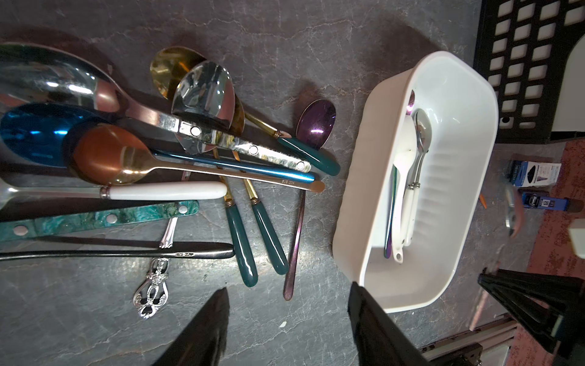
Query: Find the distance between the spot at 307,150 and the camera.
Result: Roughly 20 cm.
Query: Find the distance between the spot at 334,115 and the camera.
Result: Roughly 20 cm.
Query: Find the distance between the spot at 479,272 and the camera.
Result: Roughly 44 cm.
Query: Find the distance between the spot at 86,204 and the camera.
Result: Roughly 15 cm.
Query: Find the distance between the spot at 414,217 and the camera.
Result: Roughly 29 cm.
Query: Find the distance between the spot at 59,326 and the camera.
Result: Roughly 16 cm.
